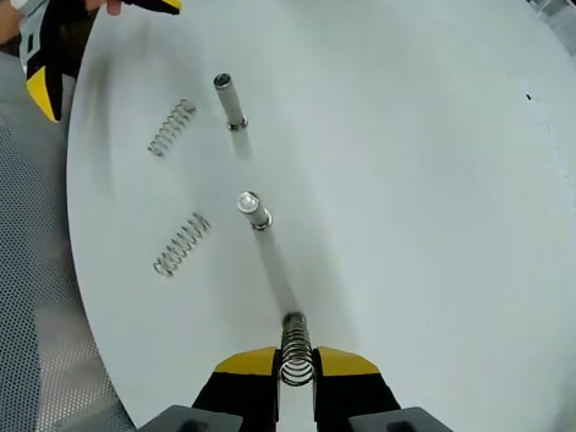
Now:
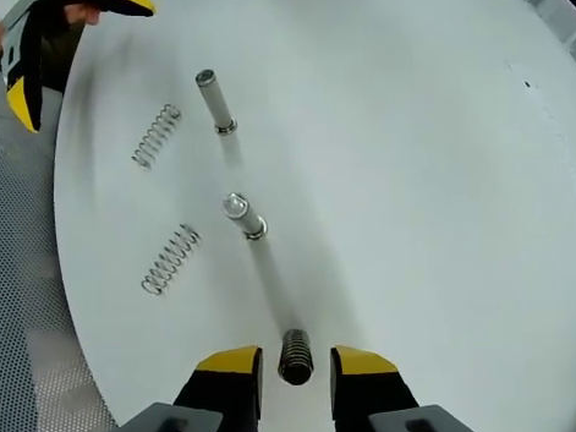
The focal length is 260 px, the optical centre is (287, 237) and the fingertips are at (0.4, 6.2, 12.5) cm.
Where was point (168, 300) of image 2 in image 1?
[176, 282]
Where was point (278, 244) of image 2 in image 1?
[281, 233]
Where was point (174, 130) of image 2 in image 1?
[188, 123]
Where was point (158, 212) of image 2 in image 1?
[171, 200]
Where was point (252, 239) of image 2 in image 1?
[258, 229]
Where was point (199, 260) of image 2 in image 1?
[208, 245]
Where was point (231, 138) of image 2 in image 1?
[242, 135]
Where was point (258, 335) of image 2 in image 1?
[260, 318]
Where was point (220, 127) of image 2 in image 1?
[232, 125]
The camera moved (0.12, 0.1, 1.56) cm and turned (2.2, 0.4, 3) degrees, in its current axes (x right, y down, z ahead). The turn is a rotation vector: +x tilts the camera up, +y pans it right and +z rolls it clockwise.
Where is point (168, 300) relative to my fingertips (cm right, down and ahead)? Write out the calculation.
Match in image 1: (176, 282)
Lens distortion: too large to triangulate
Depth by eye ≈ 16.7 cm
Right of the camera ≈ -8.5 cm
Down from the camera ≈ 4.5 cm
From the fingertips = (right, down, depth) - fingertips = (-8.5, 4.5, 16.7) - (0.4, 6.2, 12.5) = (-8.9, -1.7, 4.2) cm
Between the fingers? no
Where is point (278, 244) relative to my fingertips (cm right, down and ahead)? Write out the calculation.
Match in image 1: (281, 233)
Lens distortion: small
Corrected for the turn = (281, 233) rotated by (-2.2, -0.4, -3) degrees = (279, 243)
Disparity in x = 279 - 278 = 1 px, too small to triangulate
Depth by eye ≈ 17.2 cm
Right of the camera = (x - centre x) · depth / focal length = (278 - 287) · 17.2 / 260 = -0.6 cm
Down from the camera = (y - centre y) · depth / focal length = (244 - 237) · 17.2 / 260 = 0.5 cm
From the fingertips = (right, down, depth) - fingertips = (-0.6, 0.5, 17.2) - (0.4, 6.2, 12.5) = (-1.0, -5.7, 4.7) cm
Between the fingers? no
